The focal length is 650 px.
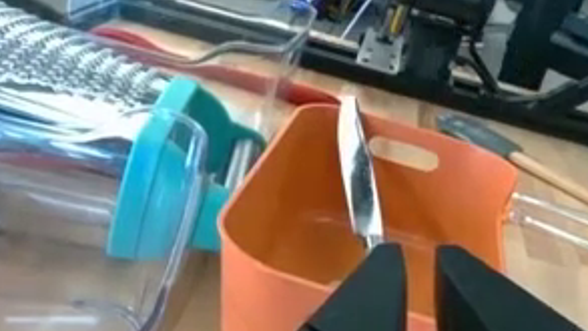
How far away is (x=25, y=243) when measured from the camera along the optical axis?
0.359 m

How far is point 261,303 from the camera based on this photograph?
0.281 meters

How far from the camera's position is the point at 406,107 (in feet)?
2.245

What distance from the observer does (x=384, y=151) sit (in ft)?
1.418

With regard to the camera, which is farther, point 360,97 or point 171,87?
point 360,97

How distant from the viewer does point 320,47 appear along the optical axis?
2.433ft

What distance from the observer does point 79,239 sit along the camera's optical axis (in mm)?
342

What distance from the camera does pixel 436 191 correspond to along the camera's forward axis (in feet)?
1.361

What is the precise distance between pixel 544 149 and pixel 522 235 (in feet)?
0.609

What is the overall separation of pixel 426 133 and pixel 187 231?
17.5 cm

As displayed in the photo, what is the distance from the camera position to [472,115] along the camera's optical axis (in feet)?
2.353

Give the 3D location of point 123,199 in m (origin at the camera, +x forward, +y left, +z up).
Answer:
(0.315, 0.079, -0.016)

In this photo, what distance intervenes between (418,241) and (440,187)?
0.130ft

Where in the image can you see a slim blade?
(358, 173)

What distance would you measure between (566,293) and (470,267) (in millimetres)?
392

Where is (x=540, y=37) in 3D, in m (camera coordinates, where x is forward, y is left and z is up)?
(0.851, -0.336, 0.175)

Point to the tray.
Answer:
(298,273)
